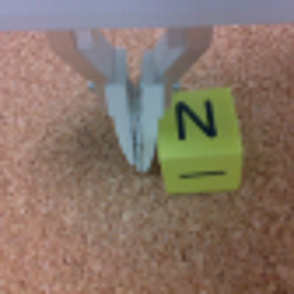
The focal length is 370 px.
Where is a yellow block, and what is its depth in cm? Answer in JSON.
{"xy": [201, 148], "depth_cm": 15.1}
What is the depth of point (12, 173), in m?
0.202
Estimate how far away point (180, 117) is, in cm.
15.9
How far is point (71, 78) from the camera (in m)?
0.231
